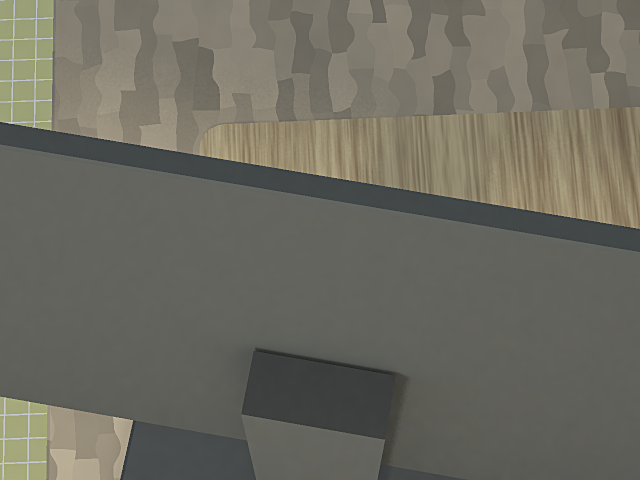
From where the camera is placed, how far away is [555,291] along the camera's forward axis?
0.47 meters

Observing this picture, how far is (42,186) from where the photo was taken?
0.46m

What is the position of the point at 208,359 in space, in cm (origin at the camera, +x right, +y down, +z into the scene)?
(-4.5, 4.8, 63.2)

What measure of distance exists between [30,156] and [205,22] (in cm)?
52.6

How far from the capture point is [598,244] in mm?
427

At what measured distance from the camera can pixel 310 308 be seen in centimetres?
53.4

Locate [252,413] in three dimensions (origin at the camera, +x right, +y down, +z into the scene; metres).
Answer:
(-0.025, 0.065, 0.591)

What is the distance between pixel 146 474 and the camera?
85.5 cm

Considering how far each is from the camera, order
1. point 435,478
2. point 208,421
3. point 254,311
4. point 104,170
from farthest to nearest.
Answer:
point 435,478 → point 208,421 → point 254,311 → point 104,170

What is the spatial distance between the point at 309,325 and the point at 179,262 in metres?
0.07

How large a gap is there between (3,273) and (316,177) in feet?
0.57

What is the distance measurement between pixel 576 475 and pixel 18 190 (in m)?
0.35

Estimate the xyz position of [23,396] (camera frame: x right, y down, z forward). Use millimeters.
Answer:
(-147, 78, 778)

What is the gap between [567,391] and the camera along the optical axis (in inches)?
22.74

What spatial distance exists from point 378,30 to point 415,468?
29.9cm

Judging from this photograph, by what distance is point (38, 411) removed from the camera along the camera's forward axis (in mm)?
1595

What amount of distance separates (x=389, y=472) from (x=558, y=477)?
145 mm

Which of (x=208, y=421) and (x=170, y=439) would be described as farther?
(x=170, y=439)

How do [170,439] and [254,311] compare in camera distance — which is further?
[170,439]

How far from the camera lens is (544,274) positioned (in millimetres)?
455

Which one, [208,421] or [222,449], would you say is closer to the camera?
[208,421]

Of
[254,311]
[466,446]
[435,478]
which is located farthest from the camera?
[435,478]

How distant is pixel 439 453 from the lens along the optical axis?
0.73 metres
